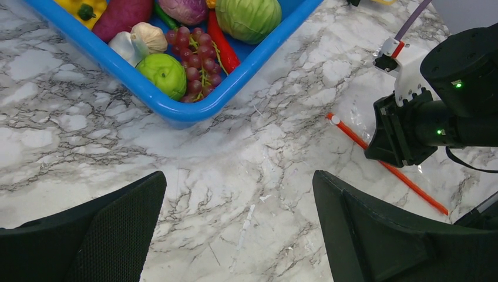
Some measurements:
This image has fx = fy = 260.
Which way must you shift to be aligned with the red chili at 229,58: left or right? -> left
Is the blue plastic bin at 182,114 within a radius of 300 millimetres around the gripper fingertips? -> yes
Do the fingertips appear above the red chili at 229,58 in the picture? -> no
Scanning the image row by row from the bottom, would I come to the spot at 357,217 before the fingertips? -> yes
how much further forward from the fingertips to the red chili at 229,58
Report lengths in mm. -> 256 millimetres
